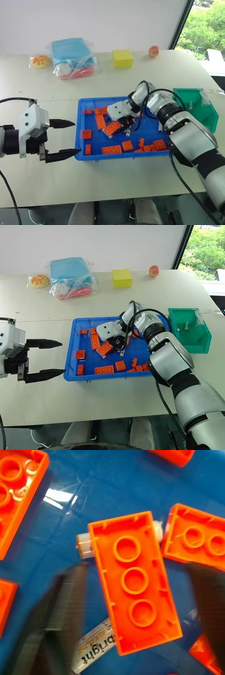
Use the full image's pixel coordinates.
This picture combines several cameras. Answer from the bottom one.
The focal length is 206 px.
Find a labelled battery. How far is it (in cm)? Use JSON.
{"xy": [93, 650], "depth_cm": 10.7}
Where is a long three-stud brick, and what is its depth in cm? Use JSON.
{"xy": [136, 580], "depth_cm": 10.0}
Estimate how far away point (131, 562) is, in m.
0.100
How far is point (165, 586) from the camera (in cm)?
9.7
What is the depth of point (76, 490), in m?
0.123
